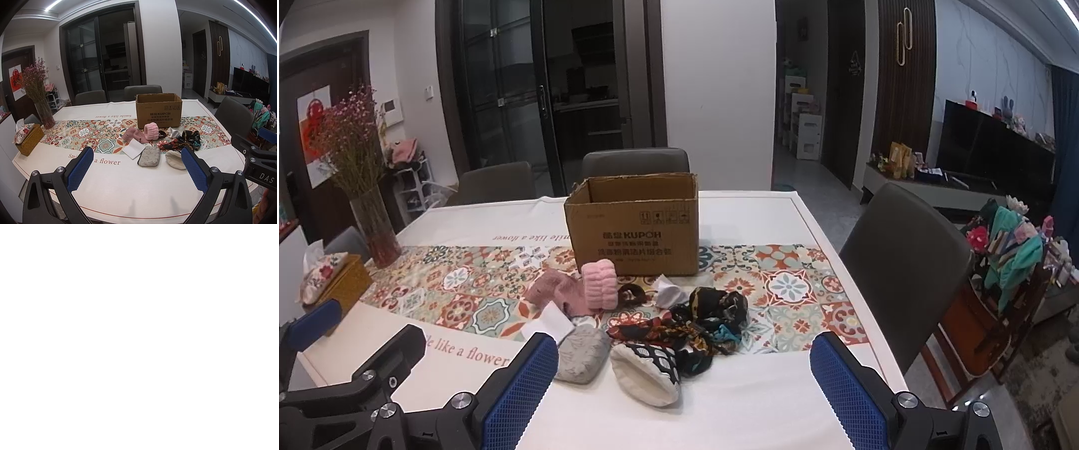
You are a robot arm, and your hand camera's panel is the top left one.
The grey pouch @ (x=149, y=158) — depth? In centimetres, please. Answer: 39.0 cm
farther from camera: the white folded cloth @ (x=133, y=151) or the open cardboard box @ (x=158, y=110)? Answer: The open cardboard box
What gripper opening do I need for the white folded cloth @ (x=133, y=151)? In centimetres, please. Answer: 7.8 cm
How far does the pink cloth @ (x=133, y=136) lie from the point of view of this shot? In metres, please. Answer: 0.504 m
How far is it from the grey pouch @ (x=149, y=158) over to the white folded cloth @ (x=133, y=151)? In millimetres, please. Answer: 88 mm
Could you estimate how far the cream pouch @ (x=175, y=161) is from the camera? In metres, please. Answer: 0.357 m
